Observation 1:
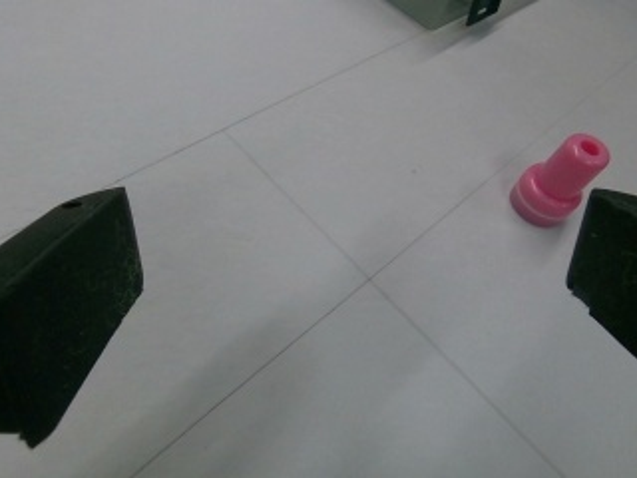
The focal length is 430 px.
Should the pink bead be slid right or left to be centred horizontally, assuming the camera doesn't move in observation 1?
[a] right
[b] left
[b] left
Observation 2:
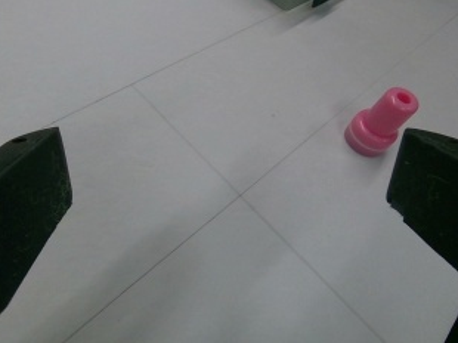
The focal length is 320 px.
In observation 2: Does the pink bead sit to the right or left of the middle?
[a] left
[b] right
[b] right
